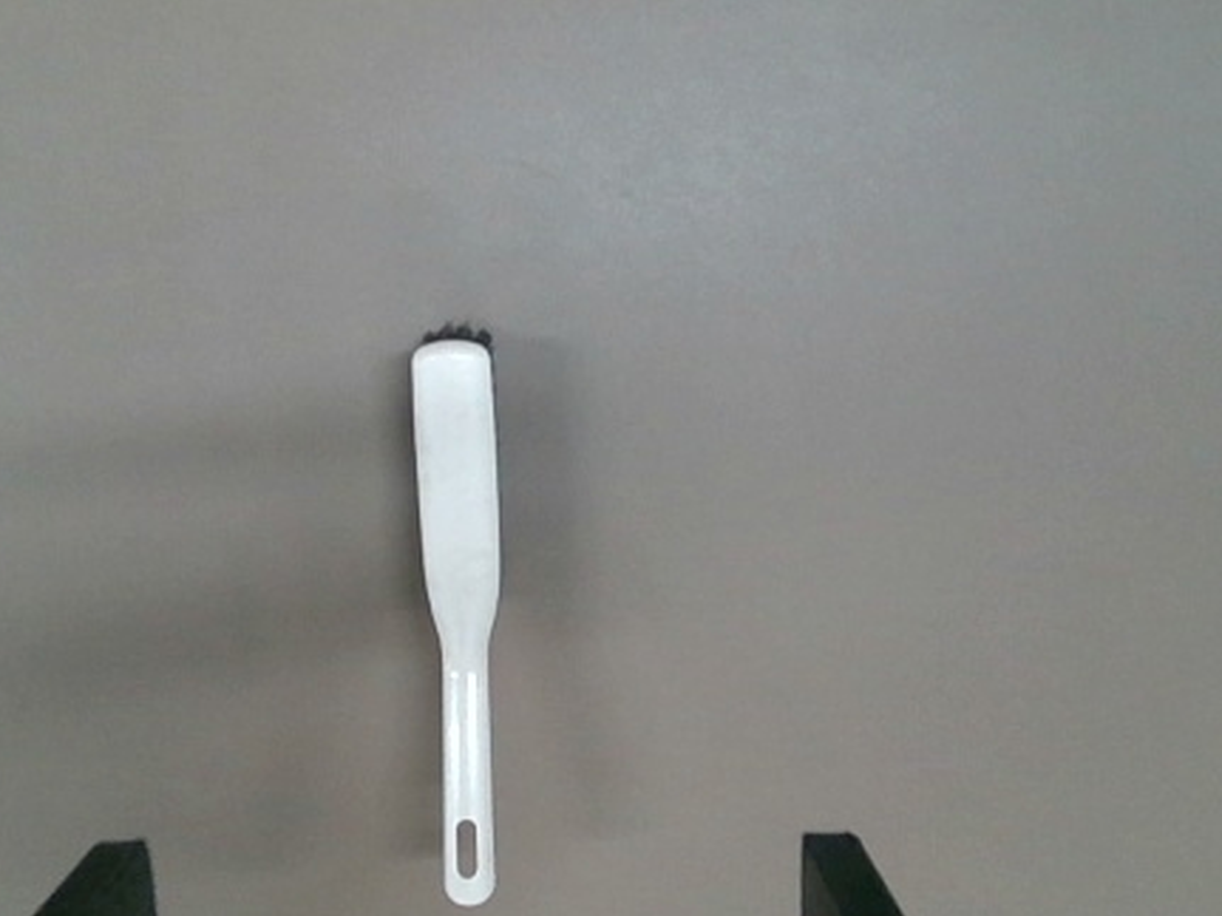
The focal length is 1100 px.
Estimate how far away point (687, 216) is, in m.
0.576
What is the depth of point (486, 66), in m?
0.559
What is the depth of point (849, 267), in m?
0.584
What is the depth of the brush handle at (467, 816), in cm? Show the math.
Physical size ≈ 12.1 cm
Endpoints: (462, 665), (471, 906)
Size in the image = √((471 - 462)² + (906 - 665)²) = 241 px
Depth = focal length × physical size / size in the image = 1100 × 12.1 / 241 = 55.2 cm
